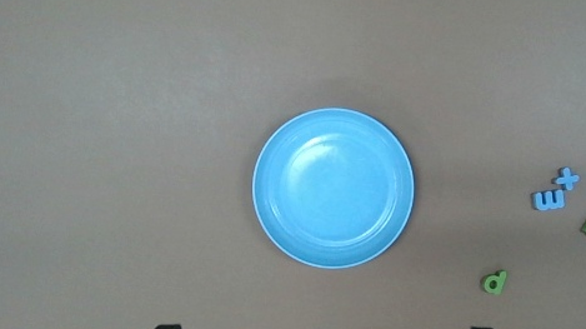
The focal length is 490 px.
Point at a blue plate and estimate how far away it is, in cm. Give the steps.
Location: (334, 175)
Endpoints: (277, 131), (390, 244)
Span in pixels = sqrt((390 - 277)**2 + (244 - 131)**2) = 160 px
Actual span ~ 19.9 cm
Distance from the camera = focal length * actual span / span in pixels = 490 * 19.9 / 160 = 60.9 cm
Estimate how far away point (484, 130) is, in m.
0.622
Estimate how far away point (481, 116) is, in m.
0.621
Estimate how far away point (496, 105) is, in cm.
62.0
